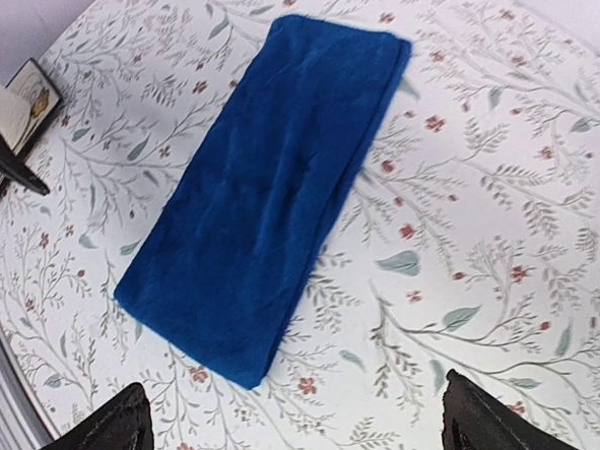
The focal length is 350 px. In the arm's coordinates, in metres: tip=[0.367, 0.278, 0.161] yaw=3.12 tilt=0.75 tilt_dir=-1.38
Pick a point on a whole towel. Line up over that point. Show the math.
Whole towel: pixel (271, 188)
Spot straight below the gripper: (339, 357)
Offset right in the picture ≈ -0.046 m
Offset up in the picture ≈ 0.132 m
Picture right, in the arm's axes = (cos(yaw), sin(yaw)) = (cos(3.12), sin(3.12)) = (-1.000, 0.022)
Picture up, in the arm's axes = (-sin(yaw), cos(yaw)) = (-0.022, -1.000)
Move = offset right × picture right + offset up × picture up = -0.046 × (-1.000, 0.022) + 0.132 × (-0.022, -1.000) = (0.043, -0.133) m
New position = tip + move = (0.367, 0.278) + (0.043, -0.133) = (0.410, 0.145) m
Distance to move = √(0.043² + (-0.133)²) = 0.140 m
Lined up before moving (within 0.02 m)? 0.140 ≥ 0.02, so no
